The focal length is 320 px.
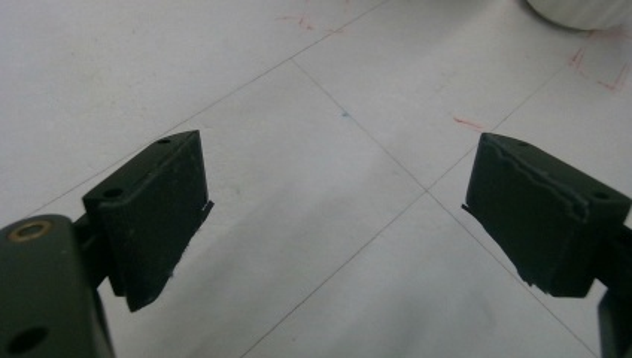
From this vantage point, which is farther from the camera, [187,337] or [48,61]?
[48,61]

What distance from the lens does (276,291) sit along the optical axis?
0.117 meters

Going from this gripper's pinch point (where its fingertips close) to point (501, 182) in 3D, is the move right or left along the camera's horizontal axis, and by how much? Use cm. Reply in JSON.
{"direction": "right", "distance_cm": 4.3}

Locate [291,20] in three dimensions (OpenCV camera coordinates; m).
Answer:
(-0.013, -0.085, 0.173)

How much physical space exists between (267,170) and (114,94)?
0.082m

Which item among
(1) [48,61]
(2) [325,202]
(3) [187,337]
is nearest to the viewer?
(3) [187,337]

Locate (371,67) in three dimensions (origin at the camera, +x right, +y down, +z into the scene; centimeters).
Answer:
(2.8, -5.6, 16.3)

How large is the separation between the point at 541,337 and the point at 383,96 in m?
0.116

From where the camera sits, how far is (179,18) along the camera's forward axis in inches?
6.69

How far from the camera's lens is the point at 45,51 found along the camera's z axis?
0.515 feet

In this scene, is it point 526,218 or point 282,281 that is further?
point 282,281

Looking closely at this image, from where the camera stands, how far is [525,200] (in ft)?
0.249

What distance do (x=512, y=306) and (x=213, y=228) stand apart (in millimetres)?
116

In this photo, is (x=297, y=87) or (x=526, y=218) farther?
(x=297, y=87)

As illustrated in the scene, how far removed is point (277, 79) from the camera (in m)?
0.157

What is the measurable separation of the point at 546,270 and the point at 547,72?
14.0cm

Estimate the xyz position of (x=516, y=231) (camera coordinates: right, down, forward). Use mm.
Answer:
(49, 13, 79)

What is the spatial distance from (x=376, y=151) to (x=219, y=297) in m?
0.087

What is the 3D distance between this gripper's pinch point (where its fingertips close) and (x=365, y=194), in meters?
0.033

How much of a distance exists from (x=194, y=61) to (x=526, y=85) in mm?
167

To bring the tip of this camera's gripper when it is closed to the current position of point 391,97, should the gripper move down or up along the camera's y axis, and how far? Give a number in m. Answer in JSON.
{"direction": "up", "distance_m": 0.035}

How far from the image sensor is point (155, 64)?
15.7cm

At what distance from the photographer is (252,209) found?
130 millimetres

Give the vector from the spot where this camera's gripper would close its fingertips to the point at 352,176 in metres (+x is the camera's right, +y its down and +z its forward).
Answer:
(0.011, 0.004, 0.030)

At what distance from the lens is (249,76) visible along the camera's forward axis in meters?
0.157

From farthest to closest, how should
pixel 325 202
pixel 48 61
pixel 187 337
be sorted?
pixel 48 61 > pixel 325 202 > pixel 187 337

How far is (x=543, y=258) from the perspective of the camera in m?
0.072
